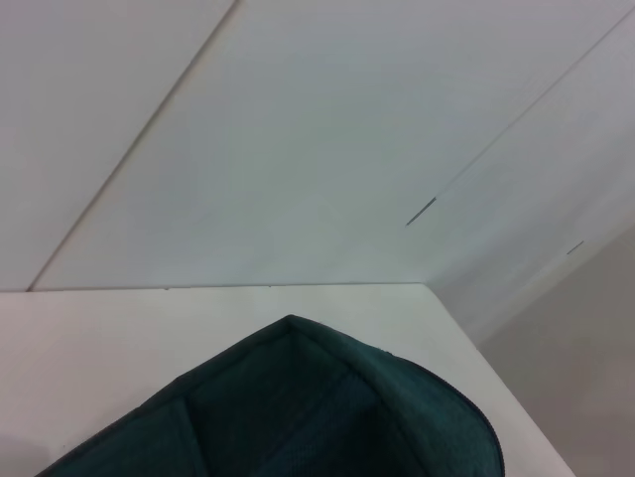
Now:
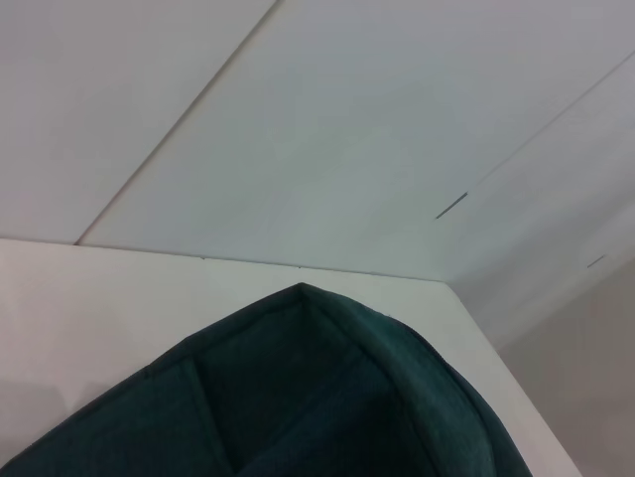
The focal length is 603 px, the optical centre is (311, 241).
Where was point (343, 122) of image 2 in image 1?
[300, 144]
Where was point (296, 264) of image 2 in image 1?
[267, 283]
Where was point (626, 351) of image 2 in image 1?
[609, 333]
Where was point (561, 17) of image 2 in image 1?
[515, 22]
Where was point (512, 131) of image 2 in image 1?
[476, 136]
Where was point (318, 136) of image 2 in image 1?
[276, 160]
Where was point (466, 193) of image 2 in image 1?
[435, 198]
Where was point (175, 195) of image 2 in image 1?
[130, 231]
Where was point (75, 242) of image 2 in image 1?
[28, 288]
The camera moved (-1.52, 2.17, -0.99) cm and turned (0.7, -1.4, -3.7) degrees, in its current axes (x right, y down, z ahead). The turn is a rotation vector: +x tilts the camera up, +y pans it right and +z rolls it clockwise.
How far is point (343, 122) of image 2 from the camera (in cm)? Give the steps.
Match in image 1: (300, 144)
Lens distortion: small
Without the rotation = (300, 144) rotated by (-0.7, 1.4, 3.7) degrees = (321, 152)
Shift in y = 152 − 122 = 30 px
Pixels from centre = 152 − 241 = -89 px
Depth = (focal length × move down − pixels from centre × move ahead) ÷ shift = (603 × 2.17 − (-89) × (-0.99)) ÷ 30 = (1308.51 − 88.11) ÷ 30 = 1220.4 ÷ 30 = 40.7 cm
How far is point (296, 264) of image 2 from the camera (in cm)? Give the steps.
Match in image 1: (267, 283)
Lens distortion: small
Without the rotation = (267, 283) rotated by (-0.7, 1.4, 3.7) degrees = (279, 288)
Shift in y = 288 − 264 = 24 px
Pixels from centre = 288 − 241 = 47 px
Depth = (focal length × move down − pixels from centre × move ahead) ÷ shift = (603 × 2.17 − 47 × (-0.99)) ÷ 24 = (1308.51 − (-46.53)) ÷ 24 = 1355.04 ÷ 24 = 56.5 cm
